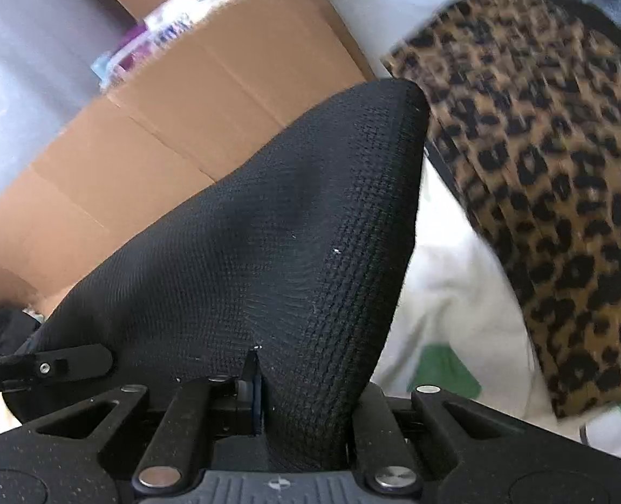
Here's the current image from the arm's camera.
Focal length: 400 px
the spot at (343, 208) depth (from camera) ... 10.0 cm
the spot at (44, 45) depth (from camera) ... 43.9 cm
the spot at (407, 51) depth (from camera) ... 35.5 cm
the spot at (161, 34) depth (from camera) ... 37.6 cm
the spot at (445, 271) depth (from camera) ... 29.2 cm
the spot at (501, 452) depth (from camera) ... 6.3 cm
